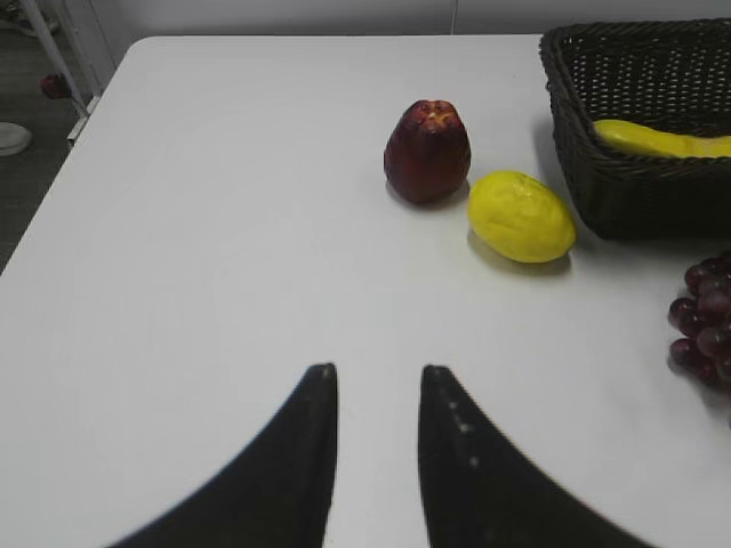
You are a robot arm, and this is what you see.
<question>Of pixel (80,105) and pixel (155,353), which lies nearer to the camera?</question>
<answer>Pixel (155,353).</answer>
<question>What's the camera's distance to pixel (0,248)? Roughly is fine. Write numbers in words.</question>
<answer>One thousand four hundred twenty-nine millimetres.</answer>
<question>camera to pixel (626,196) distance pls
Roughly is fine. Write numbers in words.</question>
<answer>Three hundred eighty-one millimetres.</answer>
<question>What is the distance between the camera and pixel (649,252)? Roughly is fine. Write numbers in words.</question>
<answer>Four hundred twenty-one millimetres.</answer>
